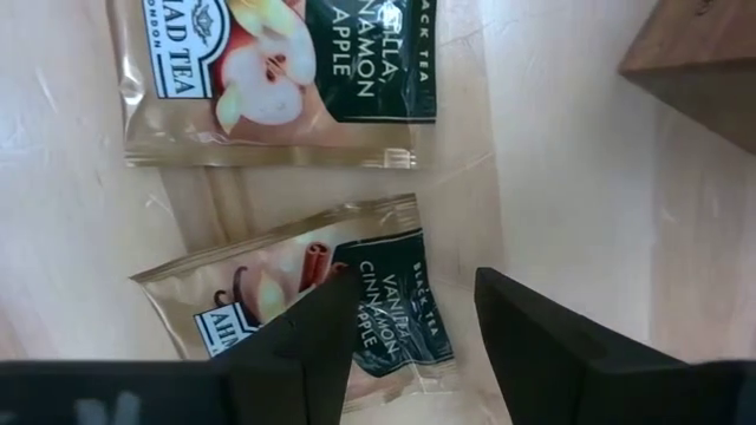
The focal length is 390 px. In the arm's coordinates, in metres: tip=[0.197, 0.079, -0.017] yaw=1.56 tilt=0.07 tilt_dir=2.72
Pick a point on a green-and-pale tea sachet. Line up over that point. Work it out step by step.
Green-and-pale tea sachet: pixel (395, 309)
Going straight down, the gripper lands at: (416, 279)
Error right in the picture ≈ -0.006 m
Error up in the picture ≈ -0.006 m
Picture right, in the arm's axes = (cos(yaw), sin(yaw)) = (cos(1.56), sin(1.56)) = (0.011, 1.000)
Picture up, in the arm's axes = (-sin(yaw), cos(yaw)) = (-1.000, 0.011)
Move = error right · picture right + error up · picture up = -0.006 · (0.011, 1.000) + (-0.006) · (-1.000, 0.011) = (0.006, -0.006) m
Target = tip + move = (0.197, 0.079) + (0.006, -0.006) = (0.203, 0.073) m
Length of the move = √(0.006² + (-0.006)²) = 0.008 m
Lined up before moving (within 0.02 m)? 0.008 < 0.02, so yes
